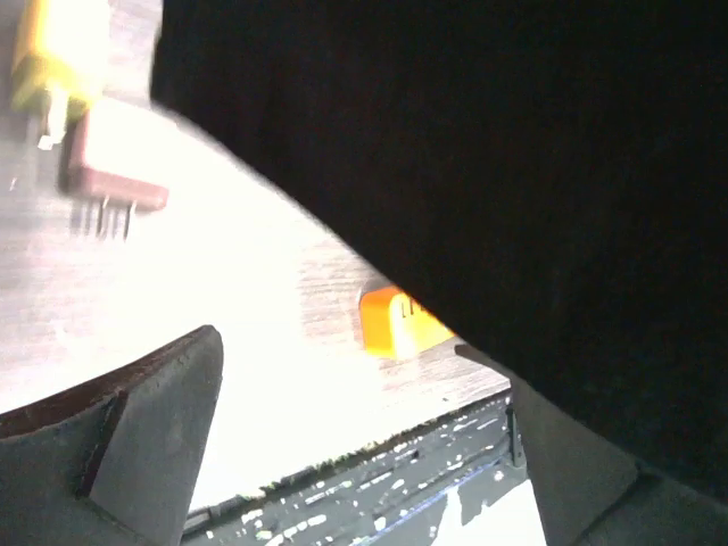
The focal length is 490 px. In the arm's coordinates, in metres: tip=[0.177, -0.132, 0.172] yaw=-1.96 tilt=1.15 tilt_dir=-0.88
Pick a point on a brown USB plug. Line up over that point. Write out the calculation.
Brown USB plug: pixel (122, 154)
Spot straight below the gripper: (146, 323)
Offset right in the picture ≈ -0.026 m
Offset up in the picture ≈ 0.079 m
Picture right, in the arm's axes = (cos(yaw), sin(yaw)) = (cos(-1.96), sin(-1.96)) = (-0.379, -0.925)
Picture up, in the arm's axes = (-sin(yaw), cos(yaw)) = (0.925, -0.379)
Move = offset right · picture right + offset up · picture up = -0.026 · (-0.379, -0.925) + 0.079 · (0.925, -0.379) = (0.083, -0.006) m
Goal = tip + move = (0.177, -0.132) + (0.083, -0.006) = (0.260, -0.138) m
Length of the move = √(0.083² + (-0.006)²) = 0.083 m
Lined up already (within 0.02 m)? 0.083 ≥ 0.02, so no
